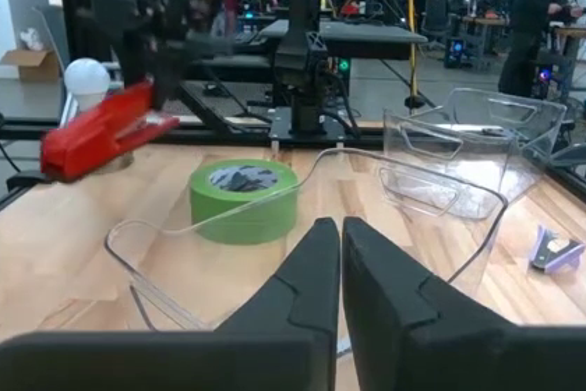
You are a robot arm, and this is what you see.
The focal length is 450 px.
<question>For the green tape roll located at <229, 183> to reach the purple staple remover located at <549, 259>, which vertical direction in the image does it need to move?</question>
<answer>Down</answer>
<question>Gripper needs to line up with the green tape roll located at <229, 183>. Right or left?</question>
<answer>Left</answer>
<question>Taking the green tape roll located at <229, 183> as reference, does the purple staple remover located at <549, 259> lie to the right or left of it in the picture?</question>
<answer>Right</answer>
